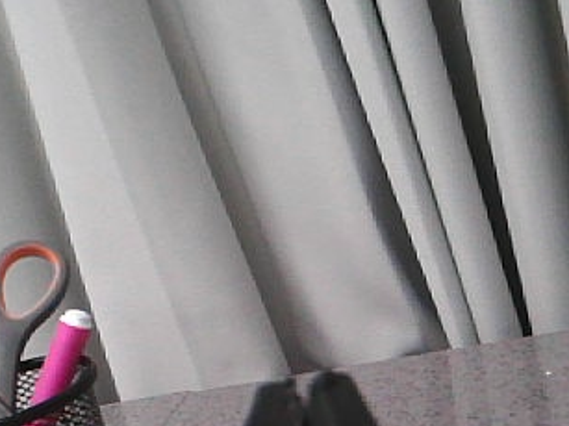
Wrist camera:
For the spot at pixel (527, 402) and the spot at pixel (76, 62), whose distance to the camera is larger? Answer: the spot at pixel (76, 62)
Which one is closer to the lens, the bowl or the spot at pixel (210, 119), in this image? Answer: not in this picture
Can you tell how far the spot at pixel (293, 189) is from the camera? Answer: around 25.5 in
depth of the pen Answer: around 17.0 in
